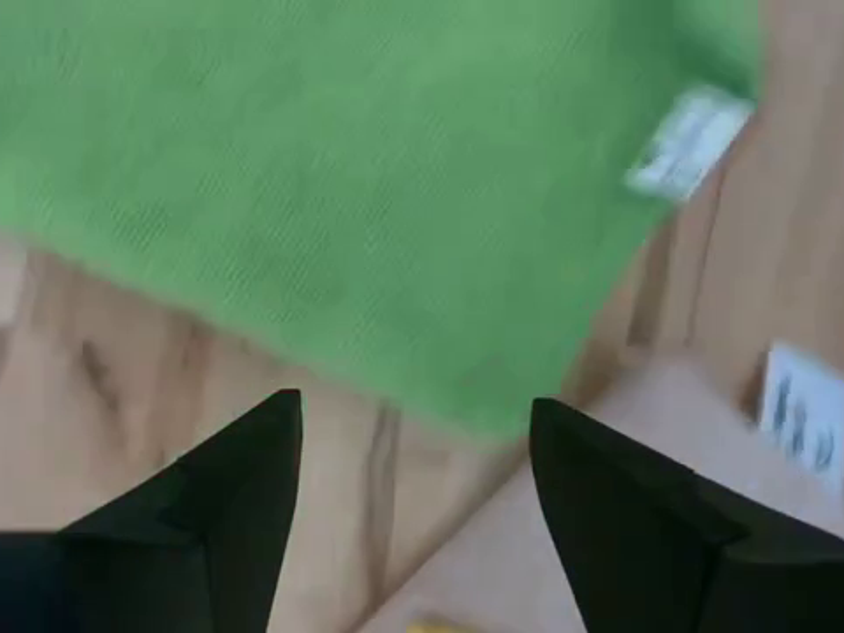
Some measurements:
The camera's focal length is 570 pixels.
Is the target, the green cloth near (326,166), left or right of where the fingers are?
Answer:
Left
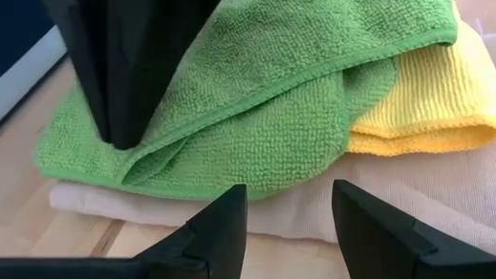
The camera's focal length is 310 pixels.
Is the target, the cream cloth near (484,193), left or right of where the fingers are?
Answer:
Right
